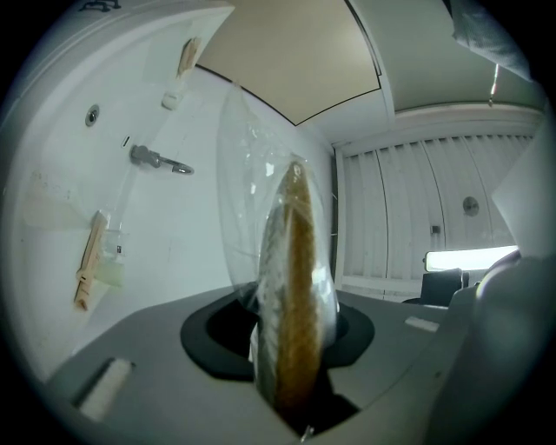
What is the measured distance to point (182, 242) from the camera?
1.598 ft

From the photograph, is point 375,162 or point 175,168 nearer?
point 175,168

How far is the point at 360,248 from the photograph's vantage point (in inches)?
58.15

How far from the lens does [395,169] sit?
1326 millimetres

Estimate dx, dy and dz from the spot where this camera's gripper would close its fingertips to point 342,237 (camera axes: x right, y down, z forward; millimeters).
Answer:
(798, 163, 1440)

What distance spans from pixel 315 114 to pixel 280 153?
58.7 cm

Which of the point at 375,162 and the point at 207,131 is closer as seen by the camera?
the point at 207,131

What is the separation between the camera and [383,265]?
4.108ft

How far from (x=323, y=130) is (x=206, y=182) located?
163.1 cm

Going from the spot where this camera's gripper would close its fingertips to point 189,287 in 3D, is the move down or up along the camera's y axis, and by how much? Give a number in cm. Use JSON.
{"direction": "down", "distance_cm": 24.6}

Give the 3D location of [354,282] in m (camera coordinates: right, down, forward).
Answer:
(0.872, 0.714, 1.317)

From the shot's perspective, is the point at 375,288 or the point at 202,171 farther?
the point at 375,288

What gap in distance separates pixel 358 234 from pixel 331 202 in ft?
1.81

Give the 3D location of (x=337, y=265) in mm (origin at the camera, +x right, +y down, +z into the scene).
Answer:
(725, 556, 1493)

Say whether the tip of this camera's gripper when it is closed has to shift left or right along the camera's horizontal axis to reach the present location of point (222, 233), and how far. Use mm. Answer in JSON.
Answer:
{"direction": "left", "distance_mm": 289}

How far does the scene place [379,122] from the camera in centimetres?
119.4

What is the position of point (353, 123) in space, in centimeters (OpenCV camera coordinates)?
(93.3, -121.5, 129.2)

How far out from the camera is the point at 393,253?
1.21m

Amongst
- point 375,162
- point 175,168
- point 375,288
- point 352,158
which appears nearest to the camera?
point 175,168

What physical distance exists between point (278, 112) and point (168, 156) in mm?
1010

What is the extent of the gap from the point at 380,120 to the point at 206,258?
2.24m

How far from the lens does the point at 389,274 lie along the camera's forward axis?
3.881ft

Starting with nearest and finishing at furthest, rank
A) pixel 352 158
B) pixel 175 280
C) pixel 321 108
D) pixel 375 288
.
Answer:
pixel 175 280
pixel 321 108
pixel 375 288
pixel 352 158

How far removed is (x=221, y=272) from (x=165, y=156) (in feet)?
1.97

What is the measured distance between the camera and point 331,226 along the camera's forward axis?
165.5 cm

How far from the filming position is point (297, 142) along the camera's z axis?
1.19m

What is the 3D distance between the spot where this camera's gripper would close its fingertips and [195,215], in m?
0.58
